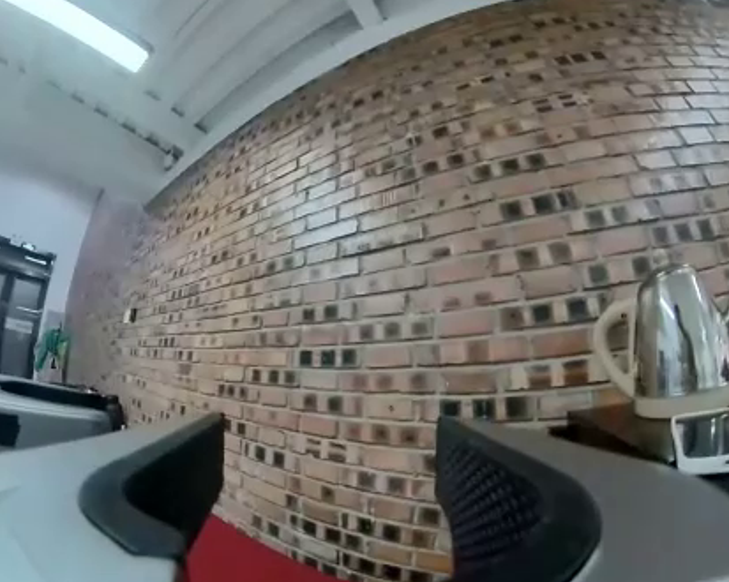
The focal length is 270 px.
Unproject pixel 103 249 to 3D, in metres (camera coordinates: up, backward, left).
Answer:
(0.536, -2.332, 3.162)

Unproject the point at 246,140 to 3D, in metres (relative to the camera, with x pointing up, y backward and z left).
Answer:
(0.790, -1.185, 0.589)

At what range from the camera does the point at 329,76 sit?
40.07 inches

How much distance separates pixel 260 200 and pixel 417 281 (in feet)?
2.369

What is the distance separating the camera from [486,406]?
0.494 meters

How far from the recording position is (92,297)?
2119 millimetres

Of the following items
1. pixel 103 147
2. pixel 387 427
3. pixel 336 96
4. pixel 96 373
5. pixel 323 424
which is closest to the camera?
pixel 387 427

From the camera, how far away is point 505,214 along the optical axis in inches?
22.53

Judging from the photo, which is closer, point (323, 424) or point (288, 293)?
point (323, 424)

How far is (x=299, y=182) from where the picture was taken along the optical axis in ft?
2.938

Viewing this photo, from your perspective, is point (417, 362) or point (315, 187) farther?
point (315, 187)

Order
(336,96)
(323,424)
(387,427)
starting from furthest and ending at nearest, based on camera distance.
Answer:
(336,96)
(323,424)
(387,427)

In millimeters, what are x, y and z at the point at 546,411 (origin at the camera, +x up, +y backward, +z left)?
(-224, -444, -351)

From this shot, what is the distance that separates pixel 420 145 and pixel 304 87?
80.6 centimetres

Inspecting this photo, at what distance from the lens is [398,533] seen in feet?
1.565

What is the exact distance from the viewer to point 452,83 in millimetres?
722

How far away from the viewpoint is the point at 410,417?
1.801 ft

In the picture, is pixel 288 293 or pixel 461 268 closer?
pixel 461 268

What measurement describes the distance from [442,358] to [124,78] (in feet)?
7.718

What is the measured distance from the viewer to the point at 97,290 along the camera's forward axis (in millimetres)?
2033

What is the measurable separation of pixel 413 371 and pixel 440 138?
2.042 feet

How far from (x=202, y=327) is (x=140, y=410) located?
2.427 feet

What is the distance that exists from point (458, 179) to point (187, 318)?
45.27 inches
